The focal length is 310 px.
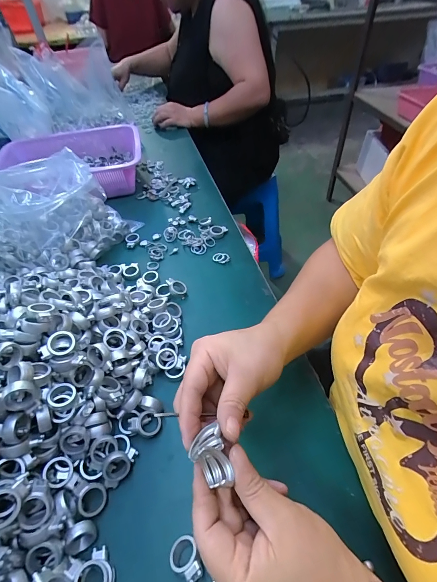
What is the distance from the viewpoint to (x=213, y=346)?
0.836ft

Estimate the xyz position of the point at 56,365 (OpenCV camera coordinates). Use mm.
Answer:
(-159, 73, 299)

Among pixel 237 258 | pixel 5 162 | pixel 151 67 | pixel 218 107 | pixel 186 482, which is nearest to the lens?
pixel 186 482

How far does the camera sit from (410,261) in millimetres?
199

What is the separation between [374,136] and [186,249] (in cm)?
129.7

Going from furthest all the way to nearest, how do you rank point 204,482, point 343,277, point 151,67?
1. point 151,67
2. point 343,277
3. point 204,482

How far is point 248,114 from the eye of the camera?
813mm

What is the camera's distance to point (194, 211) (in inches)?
23.43

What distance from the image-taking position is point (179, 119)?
0.815 metres

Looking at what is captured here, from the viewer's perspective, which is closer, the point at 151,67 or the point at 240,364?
the point at 240,364

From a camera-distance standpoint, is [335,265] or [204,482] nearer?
[204,482]

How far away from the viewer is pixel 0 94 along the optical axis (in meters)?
0.637

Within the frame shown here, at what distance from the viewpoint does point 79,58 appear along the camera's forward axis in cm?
104.6

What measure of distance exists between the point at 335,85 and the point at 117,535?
9.454 ft

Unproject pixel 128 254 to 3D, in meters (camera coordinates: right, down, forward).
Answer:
(-0.154, -0.063, 0.525)

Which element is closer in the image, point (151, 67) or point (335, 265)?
point (335, 265)

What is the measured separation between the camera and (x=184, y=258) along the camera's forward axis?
1.706 ft

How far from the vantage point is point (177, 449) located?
1.042ft

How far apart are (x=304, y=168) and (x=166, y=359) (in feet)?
5.935

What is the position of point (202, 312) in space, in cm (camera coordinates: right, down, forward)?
(-2.3, 3.2, 44.3)

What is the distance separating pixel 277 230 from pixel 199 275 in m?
0.871

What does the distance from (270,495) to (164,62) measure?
118.0 centimetres

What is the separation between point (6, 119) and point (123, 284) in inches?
21.66
